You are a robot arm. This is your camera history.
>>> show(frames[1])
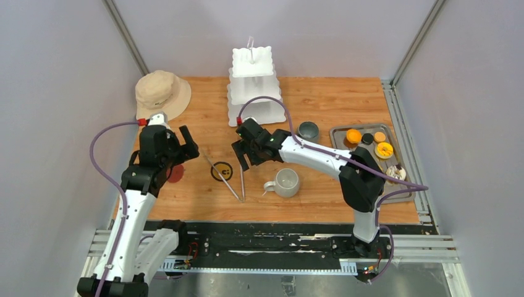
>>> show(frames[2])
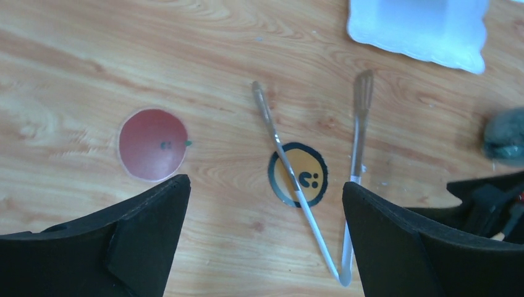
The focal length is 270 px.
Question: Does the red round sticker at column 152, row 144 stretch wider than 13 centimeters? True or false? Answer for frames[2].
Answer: false

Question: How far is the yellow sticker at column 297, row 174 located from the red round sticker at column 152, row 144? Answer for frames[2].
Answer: 18.9 centimeters

